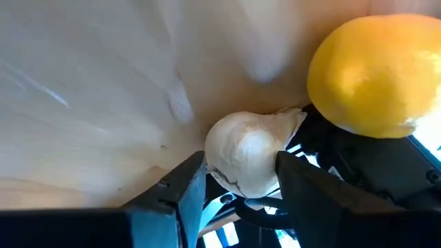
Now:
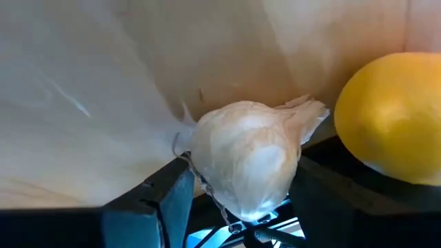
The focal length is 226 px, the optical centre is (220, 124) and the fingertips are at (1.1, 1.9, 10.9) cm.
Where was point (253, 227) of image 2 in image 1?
[243, 197]
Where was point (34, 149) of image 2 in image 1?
[18, 144]
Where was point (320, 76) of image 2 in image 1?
[291, 47]
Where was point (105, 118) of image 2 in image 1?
[85, 106]
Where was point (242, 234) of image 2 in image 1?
[233, 204]
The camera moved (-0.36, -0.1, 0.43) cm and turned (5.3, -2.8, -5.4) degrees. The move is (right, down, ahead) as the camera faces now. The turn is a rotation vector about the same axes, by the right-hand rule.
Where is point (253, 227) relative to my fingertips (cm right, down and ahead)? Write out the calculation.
In image 1: (243, 197)
Lens distortion: small
Without the rotation = (243, 197) rotated by (-5.3, 2.8, 5.4) degrees = (247, 224)
Parallax in x = 247 - 253 = -6 px, too small to triangulate
Estimated depth ≈ 14.5 cm
Right of the camera = (x - centre x) · depth / focal length = (253 - 220) · 14.5 / 226 = 2.1 cm
Down from the camera = (y - centre y) · depth / focal length = (227 - 124) · 14.5 / 226 = 6.6 cm
Offset = (right, down, depth) - fingertips = (2.1, 6.6, 14.5) - (1.1, 1.9, 10.9) = (1.0, 4.7, 3.6) cm
If I closed now, would that point be between the fingertips? no
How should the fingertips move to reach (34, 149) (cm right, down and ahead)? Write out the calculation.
In image 1: (18, 144)
Lens distortion: small
Without the rotation = (18, 144) rotated by (-5.3, 2.8, 5.4) degrees = (34, 146)
Parallax in y = 146 - 149 = -3 px, too small to triangulate
Estimated depth ≈ 9.9 cm
Right of the camera = (x - centre x) · depth / focal length = (34 - 220) · 9.9 / 226 = -8.1 cm
Down from the camera = (y - centre y) · depth / focal length = (149 - 124) · 9.9 / 226 = 1.1 cm
Offset = (right, down, depth) - fingertips = (-8.1, 1.1, 9.9) - (1.1, 1.9, 10.9) = (-9.2, -0.8, -1.0) cm
If I closed now, would that point be between the fingertips? no
